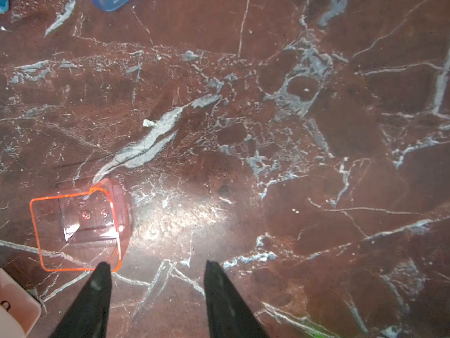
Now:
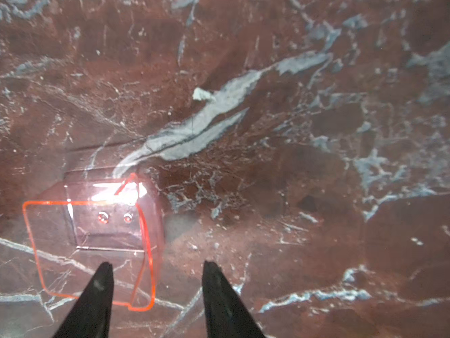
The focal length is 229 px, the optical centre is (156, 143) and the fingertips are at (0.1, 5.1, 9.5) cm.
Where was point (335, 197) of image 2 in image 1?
[240, 185]
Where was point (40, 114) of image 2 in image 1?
[41, 142]
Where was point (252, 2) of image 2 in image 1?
[172, 68]
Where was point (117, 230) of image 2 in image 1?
[97, 224]
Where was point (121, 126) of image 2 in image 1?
[98, 146]
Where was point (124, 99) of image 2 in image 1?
[99, 128]
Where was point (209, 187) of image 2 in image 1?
[159, 185]
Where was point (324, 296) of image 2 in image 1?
[246, 260]
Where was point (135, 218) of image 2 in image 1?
[109, 213]
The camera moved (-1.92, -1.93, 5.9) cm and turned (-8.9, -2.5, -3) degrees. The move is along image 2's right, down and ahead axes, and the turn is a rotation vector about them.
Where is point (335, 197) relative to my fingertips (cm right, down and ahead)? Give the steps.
Match in image 1: (240, 185)
Lens distortion: small
Without the rotation = (240, 185) rotated by (8.9, 2.5, 3) degrees = (249, 154)
Parallax in x = 249 - 335 = -86 px
Pixels from centre = 249 - 156 = 93 px
Depth = (focal length * move right - pixels from centre * move ahead) / parallax = (229 * (-1.92) - 93 * 5.9) / (-86) = (-439.68 - 548.7) / (-86) = -988.38 / (-86) = 11.5 cm
Right of the camera = (x - centre x) * depth / focal length = (335 - 156) * 11.5 / 229 = 9.0 cm
Down from the camera = (y - centre y) * depth / focal length = (197 - 143) * 11.5 / 229 = 2.7 cm
Offset = (right, down, depth) - fingertips = (9.0, 2.7, 11.5) - (0.1, 5.1, 9.5) = (8.9, -2.4, 2.0) cm
Between the fingers? no
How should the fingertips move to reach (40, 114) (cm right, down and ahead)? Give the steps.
Match in image 1: (41, 142)
Lens distortion: small
Without the rotation = (41, 142) rotated by (8.9, 2.5, 3) degrees = (53, 101)
Parallax in x = 53 - 40 = 13 px
Pixels from centre = 53 - 156 = -103 px
Depth = (focal length * move right - pixels from centre * move ahead) / parallax = (229 * (-1.92) - (-103) * 5.9) / 13 = (-439.68 - (-607.7)) / 13 = 168.02 / 13 = 12.9 cm
Right of the camera = (x - centre x) * depth / focal length = (40 - 156) * 12.9 / 229 = -6.5 cm
Down from the camera = (y - centre y) * depth / focal length = (114 - 143) * 12.9 / 229 = -1.6 cm
Offset = (right, down, depth) - fingertips = (-6.5, -1.6, 12.9) - (0.1, 5.1, 9.5) = (-6.6, -6.7, 3.4) cm
Between the fingers? no
